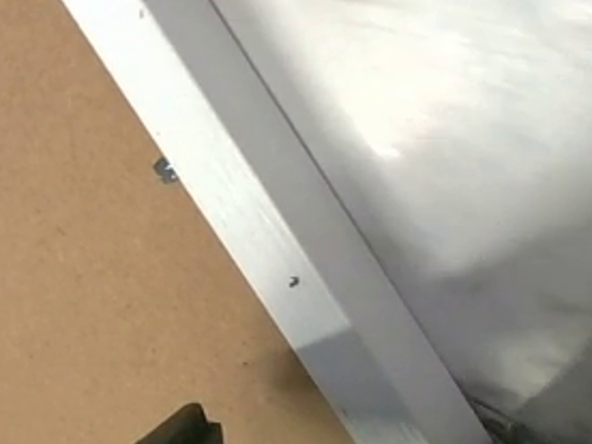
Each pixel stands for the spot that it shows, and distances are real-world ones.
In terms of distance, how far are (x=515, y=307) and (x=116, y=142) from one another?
0.080 m

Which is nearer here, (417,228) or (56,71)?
(417,228)

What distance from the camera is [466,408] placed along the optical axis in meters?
0.144

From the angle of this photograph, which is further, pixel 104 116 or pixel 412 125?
pixel 104 116

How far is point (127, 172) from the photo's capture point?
0.165 m

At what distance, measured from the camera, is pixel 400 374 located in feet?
0.462

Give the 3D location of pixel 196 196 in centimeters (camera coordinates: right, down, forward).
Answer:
(-1.7, -0.4, 15.1)

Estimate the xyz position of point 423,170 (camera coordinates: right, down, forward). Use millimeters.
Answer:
(21, -8, 138)

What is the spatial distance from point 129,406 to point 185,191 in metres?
0.059

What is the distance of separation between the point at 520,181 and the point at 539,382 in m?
0.035

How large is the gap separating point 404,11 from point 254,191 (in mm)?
37

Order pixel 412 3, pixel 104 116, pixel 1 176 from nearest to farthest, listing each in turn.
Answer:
pixel 412 3
pixel 104 116
pixel 1 176

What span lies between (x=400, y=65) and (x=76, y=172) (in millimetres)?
72

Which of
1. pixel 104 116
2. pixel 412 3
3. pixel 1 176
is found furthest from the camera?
pixel 1 176

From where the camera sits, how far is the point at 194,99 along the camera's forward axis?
0.143 meters

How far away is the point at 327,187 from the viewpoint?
0.147 m

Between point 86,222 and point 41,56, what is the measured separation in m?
0.032

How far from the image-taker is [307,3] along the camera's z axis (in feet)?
0.464

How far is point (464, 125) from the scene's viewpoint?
5.18 inches

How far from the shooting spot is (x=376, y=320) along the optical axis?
0.466ft

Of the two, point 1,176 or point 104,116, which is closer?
point 104,116

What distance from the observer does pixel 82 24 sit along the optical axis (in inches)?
6.06

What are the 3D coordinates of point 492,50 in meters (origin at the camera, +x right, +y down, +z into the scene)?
(0.029, -0.025, 0.125)
